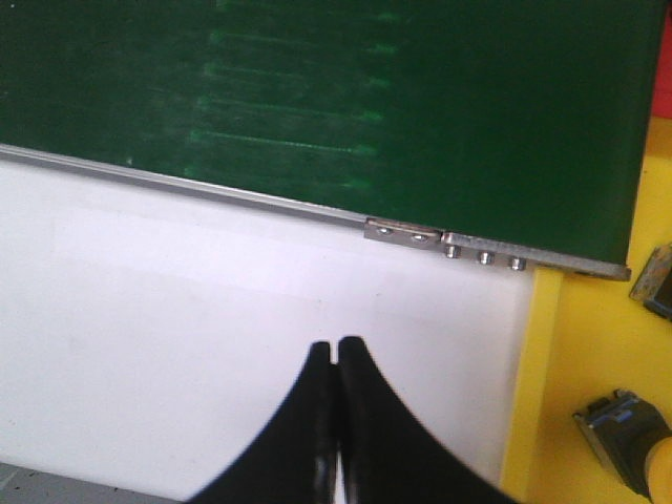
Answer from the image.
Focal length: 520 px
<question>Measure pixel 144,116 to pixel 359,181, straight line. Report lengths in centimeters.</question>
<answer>10 centimeters</answer>
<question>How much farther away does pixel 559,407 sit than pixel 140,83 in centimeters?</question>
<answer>5 centimeters</answer>
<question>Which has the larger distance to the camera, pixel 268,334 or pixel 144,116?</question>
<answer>Pixel 268,334</answer>
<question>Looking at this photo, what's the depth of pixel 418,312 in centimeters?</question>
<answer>29 centimeters</answer>
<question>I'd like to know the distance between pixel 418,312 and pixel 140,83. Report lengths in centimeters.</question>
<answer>18 centimeters</answer>
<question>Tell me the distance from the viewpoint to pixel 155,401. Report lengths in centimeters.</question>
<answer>29 centimeters</answer>
